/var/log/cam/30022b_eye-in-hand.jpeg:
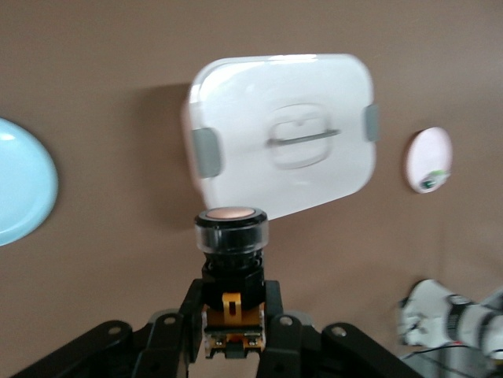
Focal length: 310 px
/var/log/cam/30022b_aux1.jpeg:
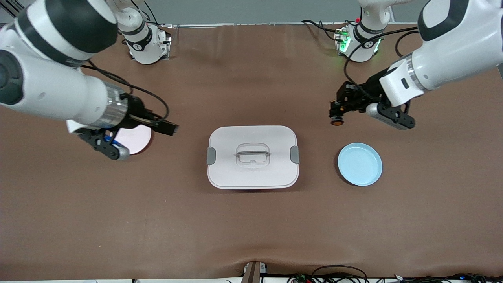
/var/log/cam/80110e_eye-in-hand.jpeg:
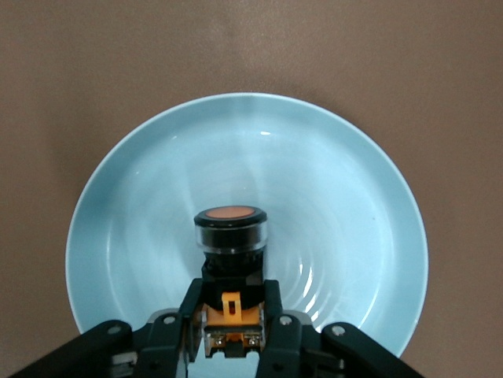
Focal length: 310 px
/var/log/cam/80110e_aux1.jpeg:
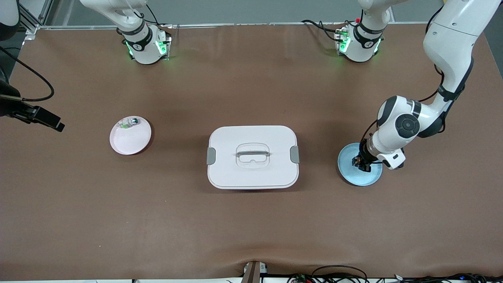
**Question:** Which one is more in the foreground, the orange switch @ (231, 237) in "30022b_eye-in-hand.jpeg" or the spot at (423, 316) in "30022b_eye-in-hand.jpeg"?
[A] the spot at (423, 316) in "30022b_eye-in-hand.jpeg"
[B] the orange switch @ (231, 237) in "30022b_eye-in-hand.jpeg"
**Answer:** [B] the orange switch @ (231, 237) in "30022b_eye-in-hand.jpeg"

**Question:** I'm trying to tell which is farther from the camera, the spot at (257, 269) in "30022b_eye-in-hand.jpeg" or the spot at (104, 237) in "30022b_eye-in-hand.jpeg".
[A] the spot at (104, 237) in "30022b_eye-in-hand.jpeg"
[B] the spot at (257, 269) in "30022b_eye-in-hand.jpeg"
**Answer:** [A] the spot at (104, 237) in "30022b_eye-in-hand.jpeg"

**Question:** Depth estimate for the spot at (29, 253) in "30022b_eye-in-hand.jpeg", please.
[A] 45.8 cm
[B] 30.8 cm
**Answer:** [A] 45.8 cm

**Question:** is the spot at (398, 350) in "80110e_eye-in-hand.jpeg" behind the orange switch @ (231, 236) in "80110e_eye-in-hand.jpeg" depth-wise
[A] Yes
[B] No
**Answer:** [A] Yes

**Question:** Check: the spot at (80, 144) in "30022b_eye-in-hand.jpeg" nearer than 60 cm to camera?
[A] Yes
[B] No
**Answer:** [A] Yes

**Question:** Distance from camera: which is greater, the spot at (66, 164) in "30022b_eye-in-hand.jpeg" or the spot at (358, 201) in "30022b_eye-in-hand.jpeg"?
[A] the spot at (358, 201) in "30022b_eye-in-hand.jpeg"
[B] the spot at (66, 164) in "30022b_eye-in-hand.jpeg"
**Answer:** [A] the spot at (358, 201) in "30022b_eye-in-hand.jpeg"

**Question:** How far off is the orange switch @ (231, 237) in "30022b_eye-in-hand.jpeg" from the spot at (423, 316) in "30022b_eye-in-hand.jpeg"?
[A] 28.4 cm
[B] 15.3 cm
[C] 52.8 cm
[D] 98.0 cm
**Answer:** [D] 98.0 cm

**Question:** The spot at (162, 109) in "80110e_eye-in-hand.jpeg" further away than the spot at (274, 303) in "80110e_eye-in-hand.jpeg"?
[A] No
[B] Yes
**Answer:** [B] Yes

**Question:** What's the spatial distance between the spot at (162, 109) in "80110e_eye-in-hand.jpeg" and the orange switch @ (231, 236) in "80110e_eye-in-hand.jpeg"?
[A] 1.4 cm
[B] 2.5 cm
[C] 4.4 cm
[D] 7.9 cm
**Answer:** [D] 7.9 cm

